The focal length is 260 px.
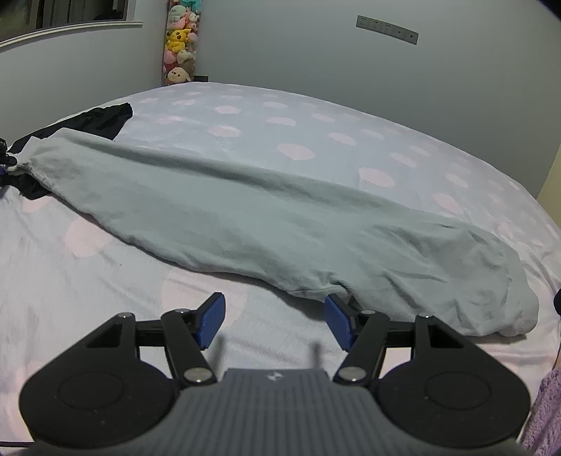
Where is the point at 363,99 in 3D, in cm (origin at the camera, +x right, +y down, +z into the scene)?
(54.1, -82.9, 142.2)

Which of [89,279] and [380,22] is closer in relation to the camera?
[89,279]

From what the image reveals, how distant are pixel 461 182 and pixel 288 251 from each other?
551 millimetres

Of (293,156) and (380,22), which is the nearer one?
(293,156)

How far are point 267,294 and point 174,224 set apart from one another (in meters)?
0.11

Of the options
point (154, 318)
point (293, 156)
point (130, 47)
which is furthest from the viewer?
point (130, 47)

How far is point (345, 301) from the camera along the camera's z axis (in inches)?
7.40

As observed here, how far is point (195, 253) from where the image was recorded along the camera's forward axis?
0.694ft

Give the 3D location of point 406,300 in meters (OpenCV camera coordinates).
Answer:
(0.107, 0.055, 0.193)

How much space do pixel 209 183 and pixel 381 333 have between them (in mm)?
273

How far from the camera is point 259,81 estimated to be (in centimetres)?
155.5

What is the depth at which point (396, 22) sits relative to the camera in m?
1.08

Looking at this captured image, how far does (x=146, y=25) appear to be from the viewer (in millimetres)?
1193

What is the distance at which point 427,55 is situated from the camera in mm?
1129

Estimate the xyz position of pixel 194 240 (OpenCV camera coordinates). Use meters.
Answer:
(-0.072, 0.007, 0.223)

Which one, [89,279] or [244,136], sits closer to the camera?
[89,279]

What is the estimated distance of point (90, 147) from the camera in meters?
0.32

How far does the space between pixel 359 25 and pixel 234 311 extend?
1724 mm

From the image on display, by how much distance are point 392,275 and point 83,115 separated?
24.26 inches

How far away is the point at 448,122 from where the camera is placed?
130.9cm

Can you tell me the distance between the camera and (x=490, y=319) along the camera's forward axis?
0.18 meters

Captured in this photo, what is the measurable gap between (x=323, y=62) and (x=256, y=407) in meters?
1.74

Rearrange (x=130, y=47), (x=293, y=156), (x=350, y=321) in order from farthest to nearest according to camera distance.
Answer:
(x=130, y=47) > (x=293, y=156) > (x=350, y=321)
